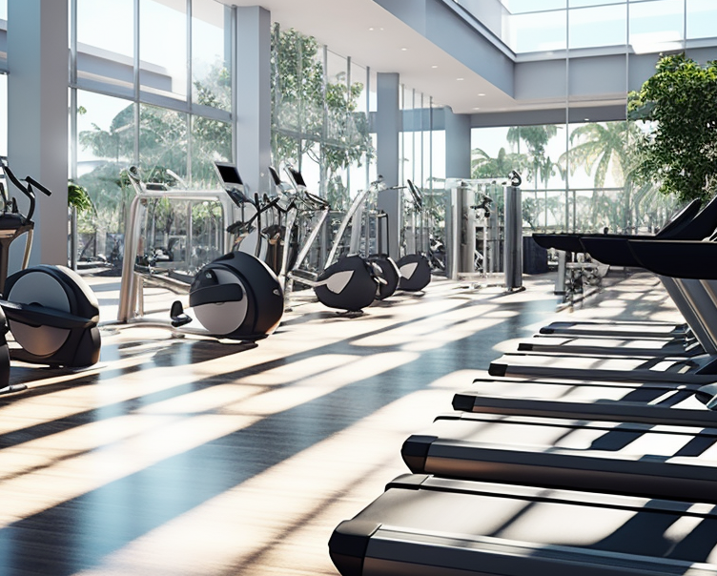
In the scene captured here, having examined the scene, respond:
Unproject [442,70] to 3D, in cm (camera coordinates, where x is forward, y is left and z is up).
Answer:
(1524, -137, 354)

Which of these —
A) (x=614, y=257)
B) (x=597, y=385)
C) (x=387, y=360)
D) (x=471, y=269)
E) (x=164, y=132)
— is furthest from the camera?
(x=471, y=269)

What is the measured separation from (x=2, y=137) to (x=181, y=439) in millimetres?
5222

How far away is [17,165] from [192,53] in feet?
12.0

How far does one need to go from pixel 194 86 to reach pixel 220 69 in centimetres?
54

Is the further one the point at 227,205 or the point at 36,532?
the point at 227,205

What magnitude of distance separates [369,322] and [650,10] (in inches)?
427

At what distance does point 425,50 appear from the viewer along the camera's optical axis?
13.8 meters

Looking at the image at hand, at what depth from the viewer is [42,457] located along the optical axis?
126 inches

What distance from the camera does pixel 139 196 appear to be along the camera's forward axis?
21.2 ft

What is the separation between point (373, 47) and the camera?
13.7 m

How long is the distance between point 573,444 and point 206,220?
8758 mm

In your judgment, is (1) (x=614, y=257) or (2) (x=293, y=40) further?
(2) (x=293, y=40)

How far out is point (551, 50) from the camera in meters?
17.4

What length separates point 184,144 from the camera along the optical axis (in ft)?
35.0

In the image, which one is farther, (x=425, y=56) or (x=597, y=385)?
(x=425, y=56)

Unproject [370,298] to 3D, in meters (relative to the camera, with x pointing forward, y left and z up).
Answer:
(8.61, -0.11, -0.09)

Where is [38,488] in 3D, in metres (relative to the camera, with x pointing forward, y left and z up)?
(2.81, 0.98, -0.61)

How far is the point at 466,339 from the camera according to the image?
6788 millimetres

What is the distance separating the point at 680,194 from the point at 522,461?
8253 mm

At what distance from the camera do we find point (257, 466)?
310cm

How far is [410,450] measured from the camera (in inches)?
105

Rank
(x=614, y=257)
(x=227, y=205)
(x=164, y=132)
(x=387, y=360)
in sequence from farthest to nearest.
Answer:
1. (x=164, y=132)
2. (x=227, y=205)
3. (x=387, y=360)
4. (x=614, y=257)
